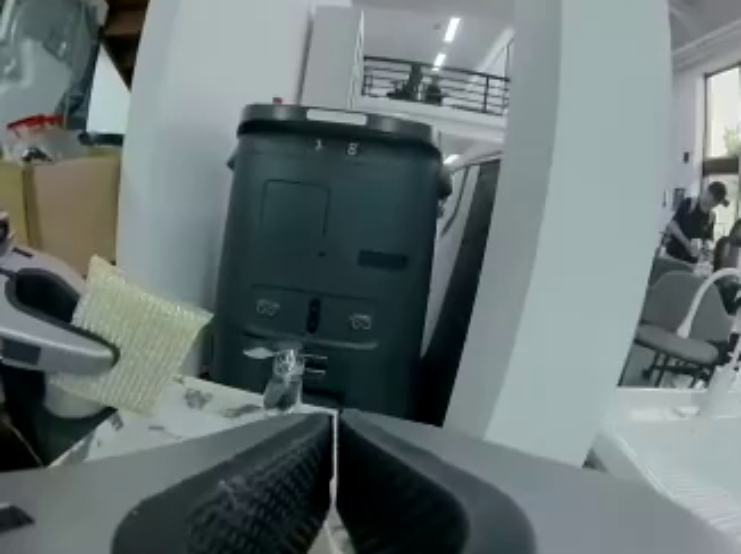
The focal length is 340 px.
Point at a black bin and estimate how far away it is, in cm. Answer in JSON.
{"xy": [335, 255], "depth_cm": 81.4}
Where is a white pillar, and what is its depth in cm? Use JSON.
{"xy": [576, 110], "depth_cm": 41.7}
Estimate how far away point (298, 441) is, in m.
0.090
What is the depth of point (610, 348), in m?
0.450
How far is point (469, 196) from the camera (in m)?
1.137
